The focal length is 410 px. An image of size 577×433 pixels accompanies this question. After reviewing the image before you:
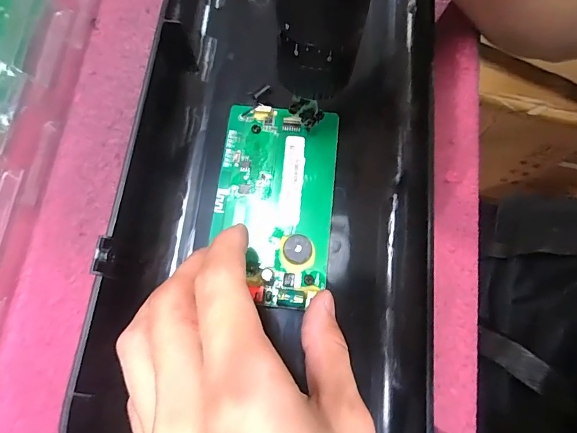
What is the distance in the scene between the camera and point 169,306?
0.143 m

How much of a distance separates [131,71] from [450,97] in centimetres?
19.0

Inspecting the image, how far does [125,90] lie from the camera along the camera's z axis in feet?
0.792

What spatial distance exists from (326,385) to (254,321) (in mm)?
39

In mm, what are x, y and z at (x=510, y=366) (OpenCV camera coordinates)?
(181, 122, 329)

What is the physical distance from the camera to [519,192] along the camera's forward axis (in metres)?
0.699

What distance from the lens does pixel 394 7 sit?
0.849 feet

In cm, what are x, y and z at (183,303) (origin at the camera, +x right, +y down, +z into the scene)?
(-3.7, 3.1, 14.4)

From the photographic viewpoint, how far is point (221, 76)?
0.794 ft

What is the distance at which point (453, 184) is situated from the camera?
0.221m

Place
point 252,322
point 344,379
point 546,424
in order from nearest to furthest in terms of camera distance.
point 252,322, point 344,379, point 546,424

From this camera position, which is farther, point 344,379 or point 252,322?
point 344,379

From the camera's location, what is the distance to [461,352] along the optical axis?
195 millimetres

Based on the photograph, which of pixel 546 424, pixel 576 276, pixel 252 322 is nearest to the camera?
pixel 252 322

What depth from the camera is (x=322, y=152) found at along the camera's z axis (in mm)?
219

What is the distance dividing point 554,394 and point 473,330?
0.594 feet

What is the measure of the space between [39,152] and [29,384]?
0.398ft

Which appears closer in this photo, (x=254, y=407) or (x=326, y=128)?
(x=254, y=407)

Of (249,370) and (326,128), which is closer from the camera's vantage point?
(249,370)

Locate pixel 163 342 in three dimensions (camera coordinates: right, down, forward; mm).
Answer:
(-42, 42, 135)

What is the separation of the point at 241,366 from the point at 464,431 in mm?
129

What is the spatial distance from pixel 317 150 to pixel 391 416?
0.440 feet

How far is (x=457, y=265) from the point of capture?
20.8 centimetres
